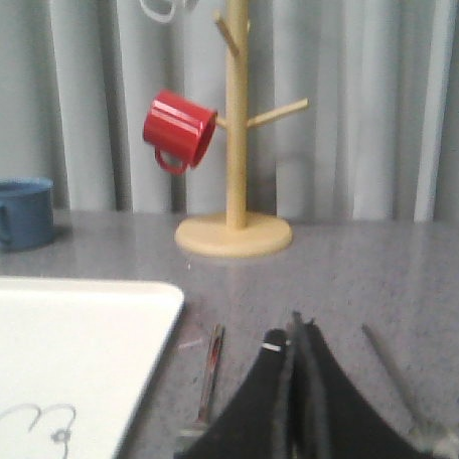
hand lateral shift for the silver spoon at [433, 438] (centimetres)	right 8.5
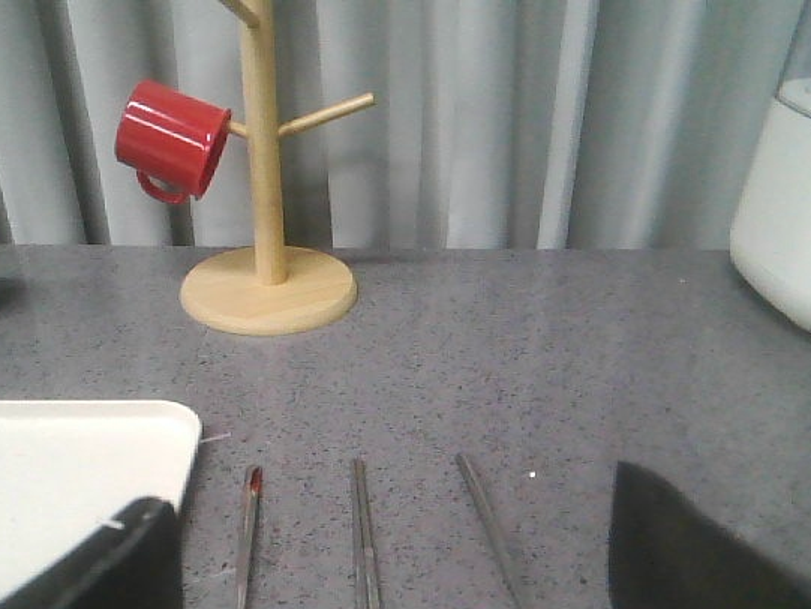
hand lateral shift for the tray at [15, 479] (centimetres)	left 21.9
